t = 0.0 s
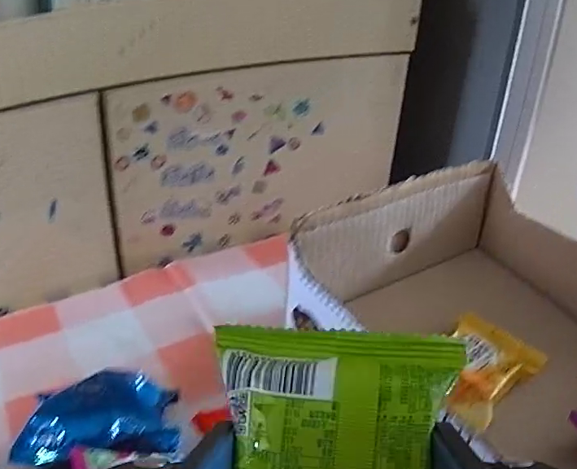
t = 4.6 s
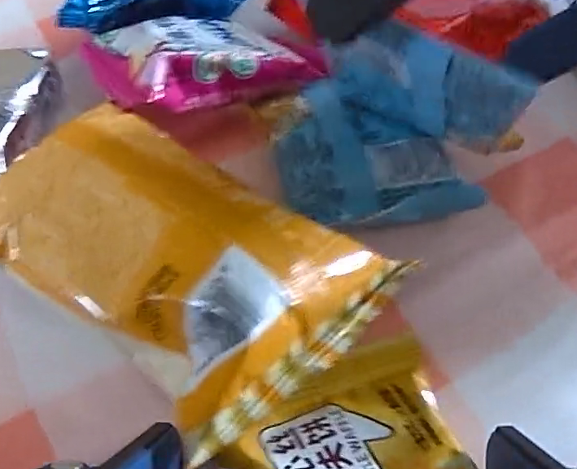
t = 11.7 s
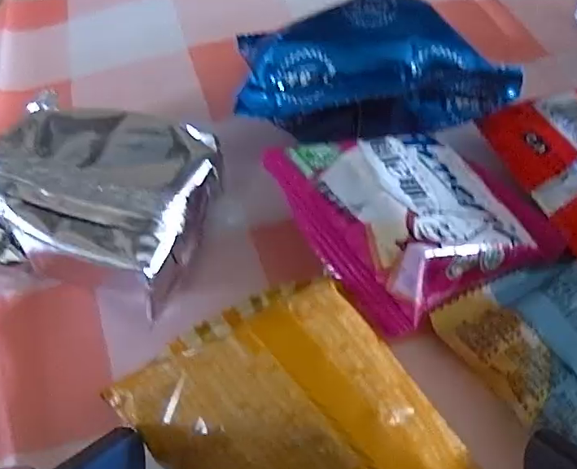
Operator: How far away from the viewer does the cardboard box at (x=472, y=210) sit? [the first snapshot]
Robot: 0.459 m
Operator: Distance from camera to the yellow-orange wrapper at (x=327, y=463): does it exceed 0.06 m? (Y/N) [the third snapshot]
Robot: Y
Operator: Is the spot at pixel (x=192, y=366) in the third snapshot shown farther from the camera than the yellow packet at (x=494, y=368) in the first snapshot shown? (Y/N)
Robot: N
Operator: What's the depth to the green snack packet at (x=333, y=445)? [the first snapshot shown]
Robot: 0.133 m
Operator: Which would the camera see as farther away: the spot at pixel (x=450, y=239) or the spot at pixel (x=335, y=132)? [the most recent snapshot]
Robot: the spot at pixel (x=335, y=132)
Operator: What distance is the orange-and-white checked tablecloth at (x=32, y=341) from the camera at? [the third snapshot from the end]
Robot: 0.406 m
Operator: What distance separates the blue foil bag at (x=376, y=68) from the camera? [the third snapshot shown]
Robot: 0.188 m
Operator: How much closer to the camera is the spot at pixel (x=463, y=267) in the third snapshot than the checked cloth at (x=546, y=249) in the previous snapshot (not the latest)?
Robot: 0.028 m
